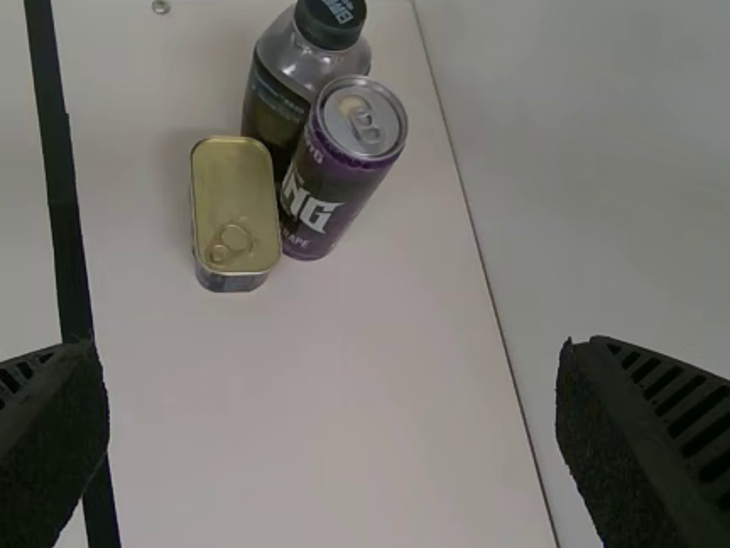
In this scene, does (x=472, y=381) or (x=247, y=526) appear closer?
(x=247, y=526)

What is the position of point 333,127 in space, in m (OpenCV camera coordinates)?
(-0.017, -0.080, 0.373)

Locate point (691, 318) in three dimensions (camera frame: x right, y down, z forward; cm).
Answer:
(18.5, 2.5, 37.0)

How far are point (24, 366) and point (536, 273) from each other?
1.425ft

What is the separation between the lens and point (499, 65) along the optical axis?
1.688ft

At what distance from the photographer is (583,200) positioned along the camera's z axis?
0.443 metres

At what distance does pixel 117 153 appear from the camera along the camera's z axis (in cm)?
48.8

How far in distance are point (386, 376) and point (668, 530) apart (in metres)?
0.423

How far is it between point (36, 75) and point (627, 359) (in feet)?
1.647

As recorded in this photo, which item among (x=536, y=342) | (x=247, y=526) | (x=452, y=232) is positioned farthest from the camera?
(x=452, y=232)

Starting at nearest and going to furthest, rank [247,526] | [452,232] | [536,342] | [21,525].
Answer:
[21,525] < [247,526] < [536,342] < [452,232]

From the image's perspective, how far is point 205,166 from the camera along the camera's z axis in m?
0.453

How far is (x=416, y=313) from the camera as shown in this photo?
51.7 centimetres

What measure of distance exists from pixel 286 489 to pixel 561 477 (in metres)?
0.205

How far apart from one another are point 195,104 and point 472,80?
8.72 inches

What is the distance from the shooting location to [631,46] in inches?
15.53

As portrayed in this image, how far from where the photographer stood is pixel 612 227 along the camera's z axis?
1.381ft

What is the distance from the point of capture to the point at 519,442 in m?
0.506

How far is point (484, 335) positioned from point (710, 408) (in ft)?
1.462

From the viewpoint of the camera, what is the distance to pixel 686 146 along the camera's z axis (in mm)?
365

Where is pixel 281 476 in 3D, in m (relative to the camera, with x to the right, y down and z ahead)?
(-0.056, 0.136, 0.442)

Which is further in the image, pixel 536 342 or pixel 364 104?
pixel 536 342

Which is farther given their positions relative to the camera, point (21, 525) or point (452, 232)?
point (452, 232)
